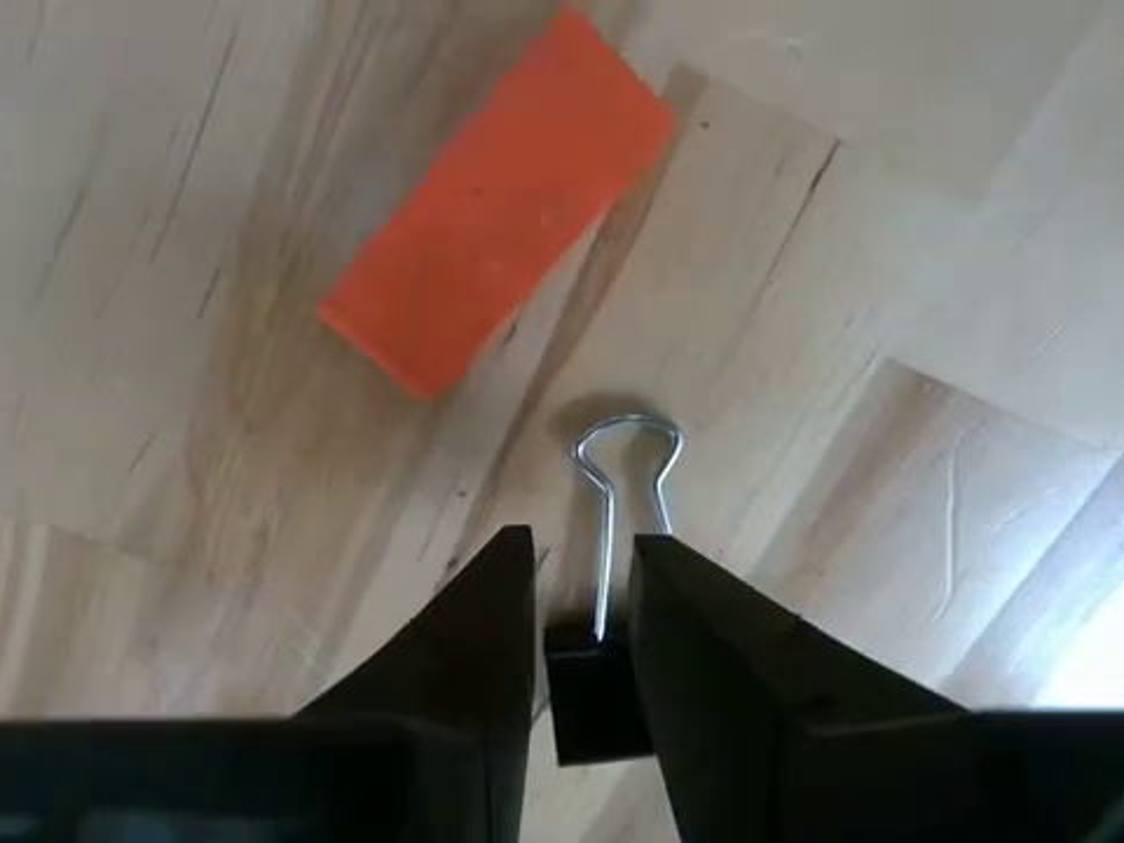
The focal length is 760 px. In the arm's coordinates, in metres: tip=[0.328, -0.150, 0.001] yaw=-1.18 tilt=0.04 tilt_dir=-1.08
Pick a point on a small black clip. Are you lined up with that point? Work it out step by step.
Small black clip: pixel (591, 687)
Going straight down, the gripper lands at: (586, 536)
Gap right in the image ≈ 0.001 m
Gap up in the image ≈ -0.023 m
Image right, in the arm's axes = (cos(yaw), sin(yaw)) = (cos(-1.18), sin(-1.18)) = (0.381, -0.925)
Image up, in the arm's axes = (-sin(yaw), cos(yaw)) = (0.925, 0.381)
Move = gap right × image right + gap up × image up = 0.001 × (0.381, -0.925) + (-0.023) × (0.925, 0.381) = (-0.021, -0.010) m
Target = tip + move = (0.328, -0.150) + (-0.021, -0.010) = (0.307, -0.160) m
Distance to move = √((-0.021)² + (-0.010)²) = 0.023 m
Lined up (within 0.02 m)? 0.023 ≥ 0.02, so no
